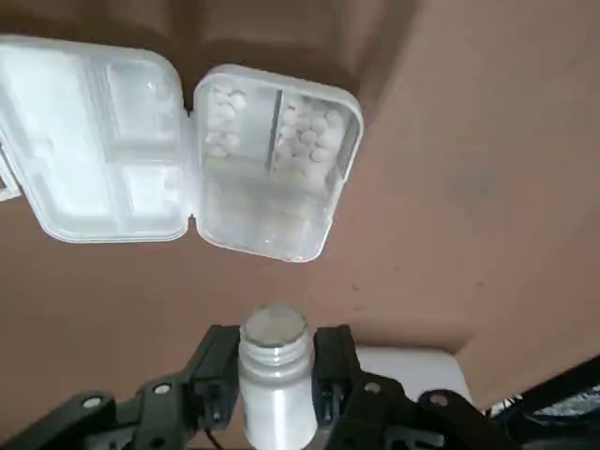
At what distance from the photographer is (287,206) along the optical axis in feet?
0.645

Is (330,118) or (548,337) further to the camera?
(548,337)

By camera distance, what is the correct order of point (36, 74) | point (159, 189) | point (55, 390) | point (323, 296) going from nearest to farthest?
1. point (36, 74)
2. point (159, 189)
3. point (323, 296)
4. point (55, 390)

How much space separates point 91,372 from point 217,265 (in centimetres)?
26.1

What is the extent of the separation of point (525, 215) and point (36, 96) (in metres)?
0.274

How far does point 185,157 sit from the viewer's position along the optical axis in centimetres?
17.7

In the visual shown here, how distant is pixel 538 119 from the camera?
0.601 feet

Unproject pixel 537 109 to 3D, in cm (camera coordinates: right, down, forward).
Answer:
(11.7, -6.0, 17.9)

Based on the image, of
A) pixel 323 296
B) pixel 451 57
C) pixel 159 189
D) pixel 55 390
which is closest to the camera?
pixel 451 57

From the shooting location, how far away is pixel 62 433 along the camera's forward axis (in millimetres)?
83

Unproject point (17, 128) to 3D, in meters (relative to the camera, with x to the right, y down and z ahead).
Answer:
(-0.121, -0.042, 0.152)

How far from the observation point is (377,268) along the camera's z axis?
27.6 cm

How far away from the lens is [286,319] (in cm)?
12.6

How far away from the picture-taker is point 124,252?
251 mm

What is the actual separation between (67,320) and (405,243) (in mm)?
295

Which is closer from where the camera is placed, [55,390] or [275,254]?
[275,254]

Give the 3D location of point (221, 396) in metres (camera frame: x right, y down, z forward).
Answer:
(-0.025, 0.051, 0.109)

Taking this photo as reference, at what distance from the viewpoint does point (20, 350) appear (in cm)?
35.6

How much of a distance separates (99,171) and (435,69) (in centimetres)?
16.8

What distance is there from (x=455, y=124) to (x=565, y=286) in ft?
0.703

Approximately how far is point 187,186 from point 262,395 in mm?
116

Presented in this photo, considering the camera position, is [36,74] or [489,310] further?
[489,310]

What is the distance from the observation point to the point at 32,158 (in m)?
0.164
